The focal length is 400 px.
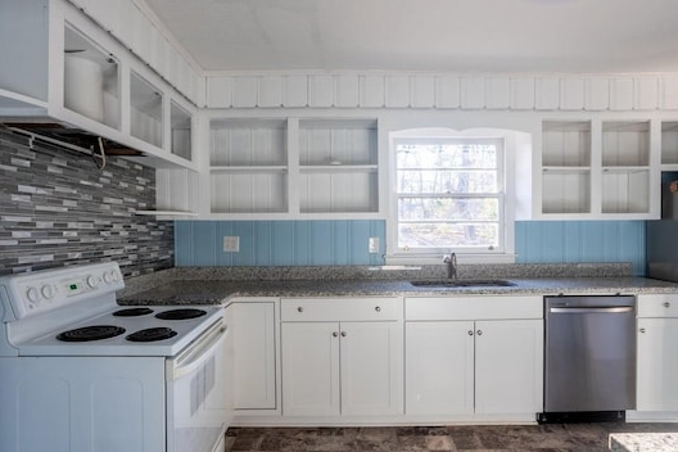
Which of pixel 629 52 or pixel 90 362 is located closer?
pixel 90 362

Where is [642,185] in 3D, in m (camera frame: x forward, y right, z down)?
(3.05, 2.38, -0.31)

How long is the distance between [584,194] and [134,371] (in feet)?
10.9

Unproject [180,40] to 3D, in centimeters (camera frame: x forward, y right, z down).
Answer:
(251, -95, -112)

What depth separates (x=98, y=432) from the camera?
1457 mm

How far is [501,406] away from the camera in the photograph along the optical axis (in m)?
2.53

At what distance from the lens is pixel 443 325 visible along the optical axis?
101 inches

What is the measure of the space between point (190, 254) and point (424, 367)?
1941 mm

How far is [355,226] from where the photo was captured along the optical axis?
10.2 feet

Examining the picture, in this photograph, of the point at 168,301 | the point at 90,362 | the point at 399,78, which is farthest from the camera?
the point at 399,78

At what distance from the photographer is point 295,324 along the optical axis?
2587 millimetres

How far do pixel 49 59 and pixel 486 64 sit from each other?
249 centimetres

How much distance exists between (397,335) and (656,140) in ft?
8.02

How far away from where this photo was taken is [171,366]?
1473 mm

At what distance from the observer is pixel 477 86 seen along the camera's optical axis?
2.94 meters

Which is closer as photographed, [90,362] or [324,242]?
[90,362]

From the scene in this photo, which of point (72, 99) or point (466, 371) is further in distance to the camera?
point (466, 371)

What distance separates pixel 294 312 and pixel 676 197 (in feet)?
9.19

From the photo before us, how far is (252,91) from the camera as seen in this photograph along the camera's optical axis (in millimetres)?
2954

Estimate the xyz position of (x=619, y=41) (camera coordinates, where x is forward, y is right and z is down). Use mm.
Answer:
(2446, 1730, -1132)

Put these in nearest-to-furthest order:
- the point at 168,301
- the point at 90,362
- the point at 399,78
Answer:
the point at 90,362 < the point at 168,301 < the point at 399,78

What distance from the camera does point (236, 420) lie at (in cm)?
261

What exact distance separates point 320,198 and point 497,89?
1.55 meters
